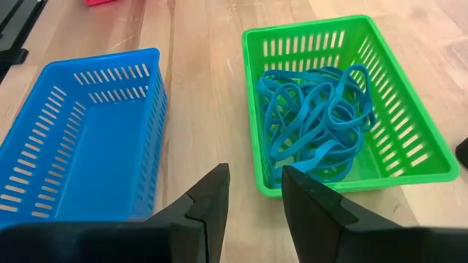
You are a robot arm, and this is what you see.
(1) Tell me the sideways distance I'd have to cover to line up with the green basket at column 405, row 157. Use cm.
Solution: 10.9 cm to the right.
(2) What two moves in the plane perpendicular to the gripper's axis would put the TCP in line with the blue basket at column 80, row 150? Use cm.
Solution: 16.4 cm to the left and 4.4 cm down.
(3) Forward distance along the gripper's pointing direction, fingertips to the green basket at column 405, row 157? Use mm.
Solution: About 51 mm.
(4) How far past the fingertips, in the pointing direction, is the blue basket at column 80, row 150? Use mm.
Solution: About 116 mm.
